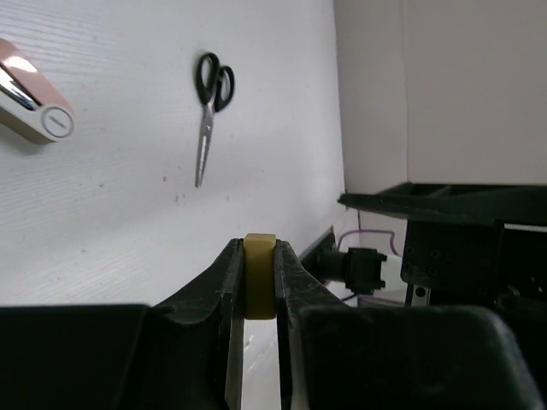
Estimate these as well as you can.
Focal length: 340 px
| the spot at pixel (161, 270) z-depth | 13.7 inches |
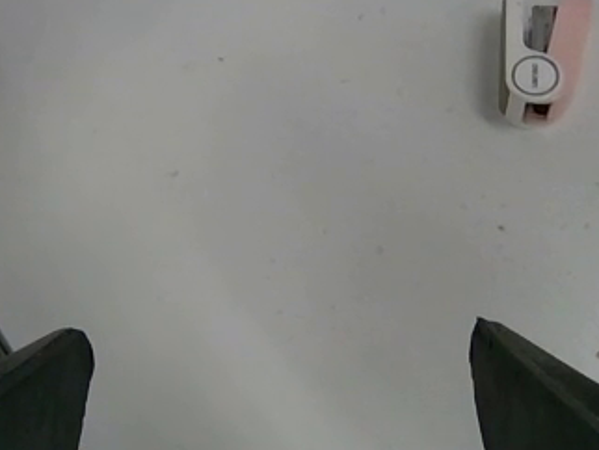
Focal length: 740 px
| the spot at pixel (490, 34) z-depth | 14.7 inches |
